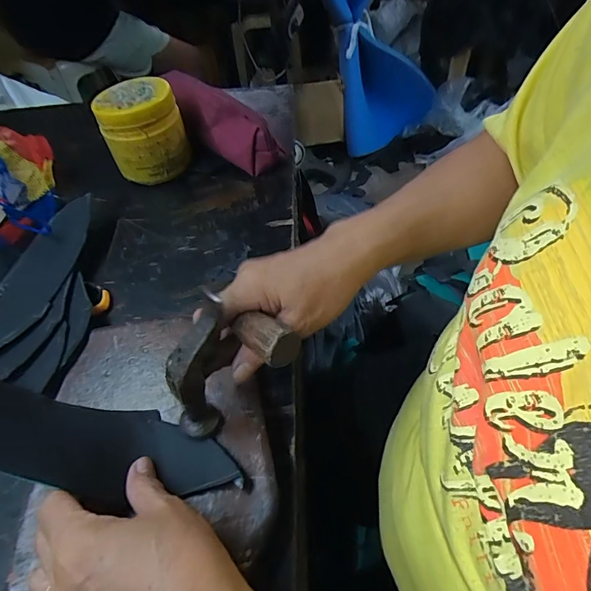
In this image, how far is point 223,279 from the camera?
0.423 m

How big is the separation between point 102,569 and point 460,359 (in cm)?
21.7

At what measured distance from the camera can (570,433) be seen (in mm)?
160

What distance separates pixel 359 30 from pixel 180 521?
1.681 metres

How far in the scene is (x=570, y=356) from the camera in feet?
0.568

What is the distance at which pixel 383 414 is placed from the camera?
46.0 cm

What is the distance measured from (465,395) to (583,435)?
82mm

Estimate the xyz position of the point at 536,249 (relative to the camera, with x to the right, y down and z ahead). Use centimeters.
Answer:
(11.6, -2.2, 19.7)

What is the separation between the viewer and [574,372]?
16.9 centimetres

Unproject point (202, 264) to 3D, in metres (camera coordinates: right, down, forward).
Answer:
(-0.099, -0.033, 0.437)

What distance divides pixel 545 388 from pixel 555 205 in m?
0.084

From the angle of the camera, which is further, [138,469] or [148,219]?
[148,219]

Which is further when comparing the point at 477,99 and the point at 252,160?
the point at 477,99

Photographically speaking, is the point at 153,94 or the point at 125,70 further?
the point at 125,70

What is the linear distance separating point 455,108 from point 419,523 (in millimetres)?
1544

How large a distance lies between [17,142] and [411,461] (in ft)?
2.146

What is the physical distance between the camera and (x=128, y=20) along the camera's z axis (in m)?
1.274

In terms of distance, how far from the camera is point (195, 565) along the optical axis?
0.199m

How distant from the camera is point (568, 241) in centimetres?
18.2

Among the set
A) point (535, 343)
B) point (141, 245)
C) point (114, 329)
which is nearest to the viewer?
point (535, 343)

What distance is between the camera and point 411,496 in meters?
0.305

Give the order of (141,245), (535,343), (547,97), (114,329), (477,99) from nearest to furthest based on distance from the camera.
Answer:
(535,343), (547,97), (114,329), (141,245), (477,99)

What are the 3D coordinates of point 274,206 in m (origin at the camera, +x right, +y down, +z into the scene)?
(-0.024, -0.104, 0.480)
